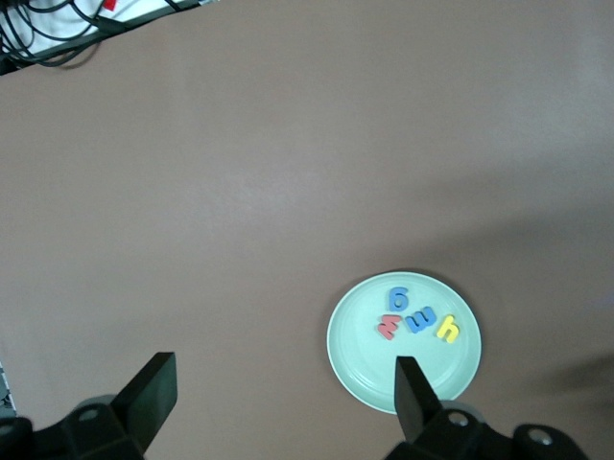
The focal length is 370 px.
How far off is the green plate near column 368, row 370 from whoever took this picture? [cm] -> The depth is 52.7 cm.
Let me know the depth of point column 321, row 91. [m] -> Estimated at 0.499 m.
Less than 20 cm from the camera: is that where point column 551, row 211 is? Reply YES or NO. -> NO
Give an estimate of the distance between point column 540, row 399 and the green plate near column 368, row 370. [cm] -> ~23.1 cm
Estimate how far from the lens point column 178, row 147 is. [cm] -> Estimated at 54.2 cm.
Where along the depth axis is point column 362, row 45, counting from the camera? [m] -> Around 0.483 m.
